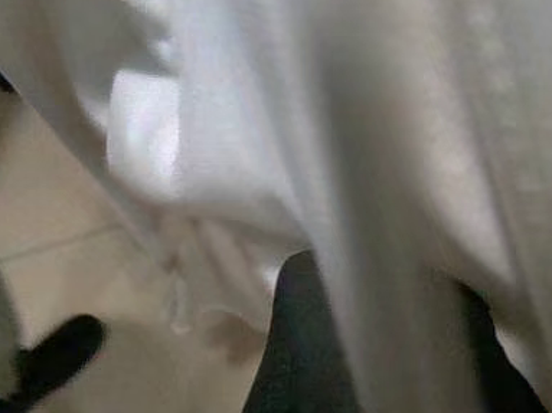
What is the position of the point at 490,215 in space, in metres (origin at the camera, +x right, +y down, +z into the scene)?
(0.025, 0.001, 0.066)

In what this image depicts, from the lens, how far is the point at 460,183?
66 mm

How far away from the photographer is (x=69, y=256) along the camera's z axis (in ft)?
2.804

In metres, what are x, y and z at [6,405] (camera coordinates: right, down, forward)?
(-0.332, 0.247, 0.735)

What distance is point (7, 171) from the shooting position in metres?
0.930

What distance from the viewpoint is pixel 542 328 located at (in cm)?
6.6

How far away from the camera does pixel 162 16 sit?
3.89 inches

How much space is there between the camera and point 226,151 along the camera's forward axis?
0.301 feet

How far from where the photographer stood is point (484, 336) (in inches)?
2.47

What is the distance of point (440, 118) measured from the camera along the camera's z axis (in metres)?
0.064

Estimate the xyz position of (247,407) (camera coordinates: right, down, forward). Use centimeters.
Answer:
(-0.3, 2.2, 6.2)

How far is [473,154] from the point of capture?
65 mm
